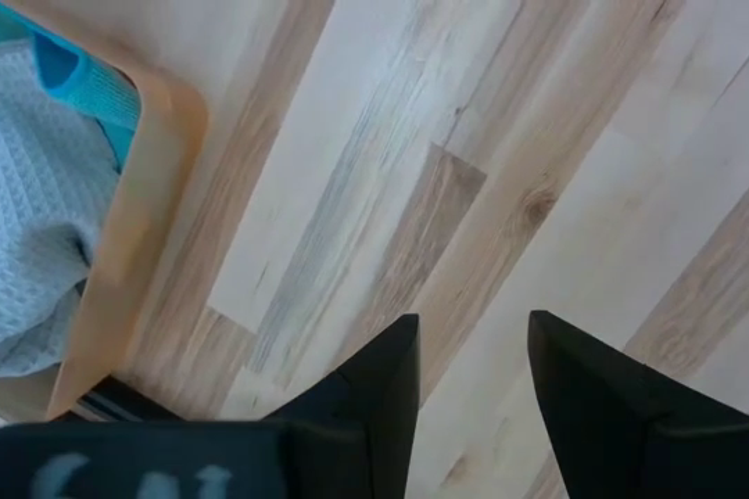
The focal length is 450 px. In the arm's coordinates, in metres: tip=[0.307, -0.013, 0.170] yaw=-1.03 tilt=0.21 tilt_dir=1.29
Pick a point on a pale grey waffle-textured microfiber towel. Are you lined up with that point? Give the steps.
Pale grey waffle-textured microfiber towel: pixel (47, 157)
Where the gripper would land: (488, 228)
Error right in the image ≈ -0.248 m
Error up in the image ≈ 0.047 m
Image right, in the arm's axes = (cos(yaw), sin(yaw)) = (cos(-1.03), sin(-1.03)) = (0.515, -0.857)
Image up, in the arm's axes = (-sin(yaw), cos(yaw)) = (0.857, 0.515)
Move = error right × image right + error up × image up = -0.248 × (0.515, -0.857) + 0.047 × (0.857, 0.515) = (-0.087, 0.237) m
Target = tip + move = (0.307, -0.013) + (-0.087, 0.237) = (0.220, 0.224) m
Distance to move = √((-0.087)² + 0.237²) = 0.252 m
Lined up (within 0.02 m)? 0.252 ≥ 0.02, so no
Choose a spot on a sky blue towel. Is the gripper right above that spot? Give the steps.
Sky blue towel: pixel (82, 82)
Where the gripper would land: (488, 228)
Error right in the image ≈ -0.207 m
Error up in the image ≈ 0.085 m
Image right, in the arm's axes = (cos(yaw), sin(yaw)) = (cos(-1.03), sin(-1.03)) = (0.515, -0.857)
Image up, in the arm's axes = (-sin(yaw), cos(yaw)) = (0.857, 0.515)
Move = error right × image right + error up × image up = -0.207 × (0.515, -0.857) + 0.085 × (0.857, 0.515) = (-0.034, 0.221) m
Target = tip + move = (0.307, -0.013) + (-0.034, 0.221) = (0.273, 0.208) m
Distance to move = √((-0.034)² + 0.221²) = 0.224 m
Lined up (within 0.02 m)? 0.224 ≥ 0.02, so no
